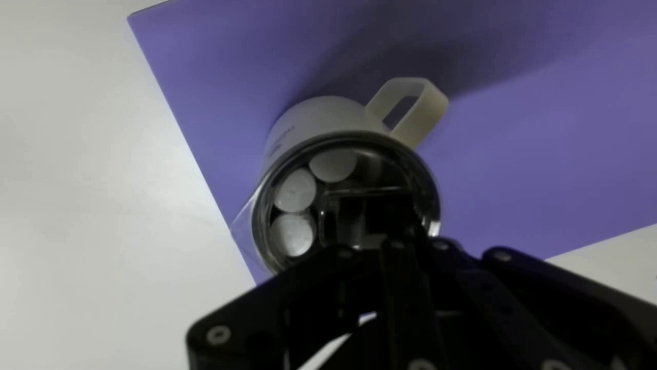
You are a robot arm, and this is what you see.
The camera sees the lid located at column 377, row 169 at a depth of 0.168 metres.
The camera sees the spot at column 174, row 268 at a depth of 0.282 metres.
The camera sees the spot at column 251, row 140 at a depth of 0.248 metres.
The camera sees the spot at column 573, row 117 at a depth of 0.265 metres.
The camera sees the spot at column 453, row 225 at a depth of 0.289 metres.
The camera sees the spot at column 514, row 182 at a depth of 0.279 metres.
